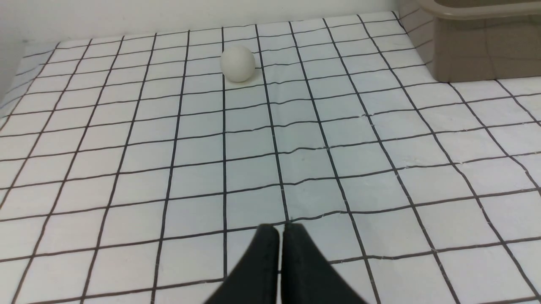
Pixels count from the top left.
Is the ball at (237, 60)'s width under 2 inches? Yes
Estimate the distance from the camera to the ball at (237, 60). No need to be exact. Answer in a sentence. Along the camera's viewing axis, the ball at (237, 60) is 17 inches out.
